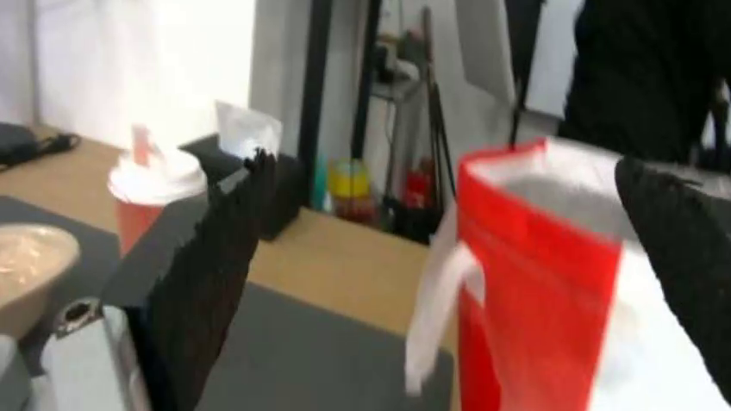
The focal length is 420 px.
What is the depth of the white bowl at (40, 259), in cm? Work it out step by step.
Physical size ≈ 10.6 cm
Opposite edges: (40, 226), (40, 318)
Apparent size = 318 - 226 = 92 px
Depth = focal length * physical size / apparent size = 420 * 10.6 / 92 = 48.4 cm
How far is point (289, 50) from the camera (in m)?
1.026
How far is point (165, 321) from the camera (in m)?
0.077
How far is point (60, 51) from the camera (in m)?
0.955
